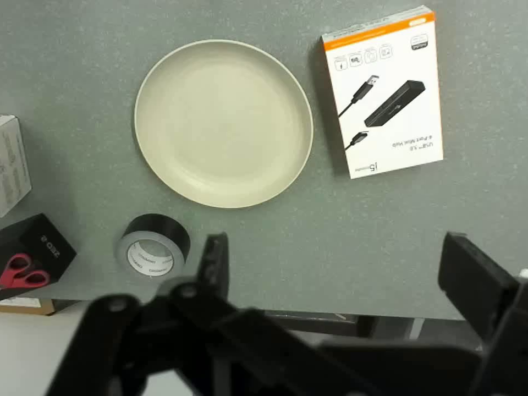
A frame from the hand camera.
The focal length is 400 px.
### the tape roll, width
(in inches)
4.2

### What's the depth to the tape roll? (in inches)
29.1

